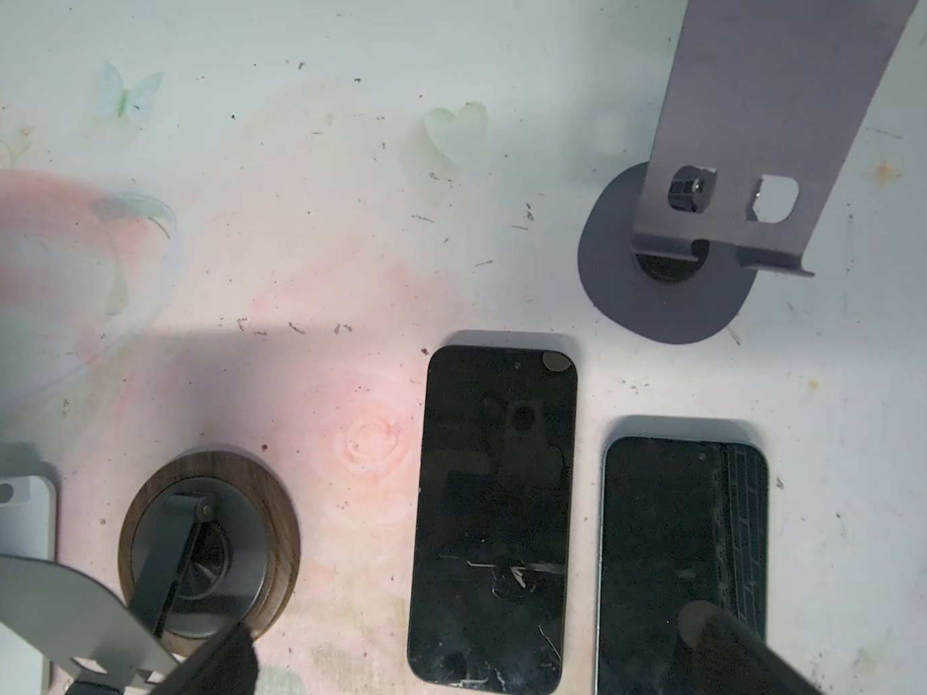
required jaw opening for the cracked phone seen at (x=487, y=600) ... 7.1 cm
